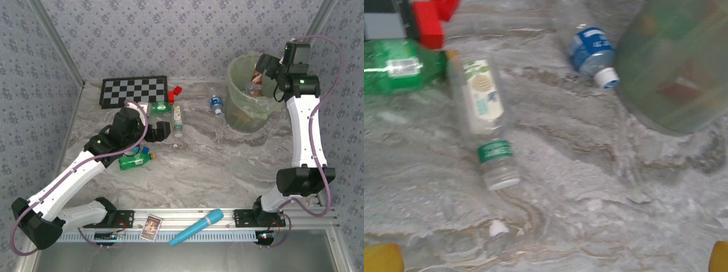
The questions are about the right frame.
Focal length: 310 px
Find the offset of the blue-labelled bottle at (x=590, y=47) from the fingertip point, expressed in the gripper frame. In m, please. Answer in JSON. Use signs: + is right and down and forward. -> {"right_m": 0.053, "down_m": -0.006, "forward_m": 0.411}
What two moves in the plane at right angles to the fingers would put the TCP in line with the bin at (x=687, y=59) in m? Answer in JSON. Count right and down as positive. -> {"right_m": 0.171, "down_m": -0.003}
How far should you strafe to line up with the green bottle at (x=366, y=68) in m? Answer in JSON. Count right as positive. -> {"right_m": -0.197}
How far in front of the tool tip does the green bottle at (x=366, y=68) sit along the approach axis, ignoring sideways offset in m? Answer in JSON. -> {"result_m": 0.251}
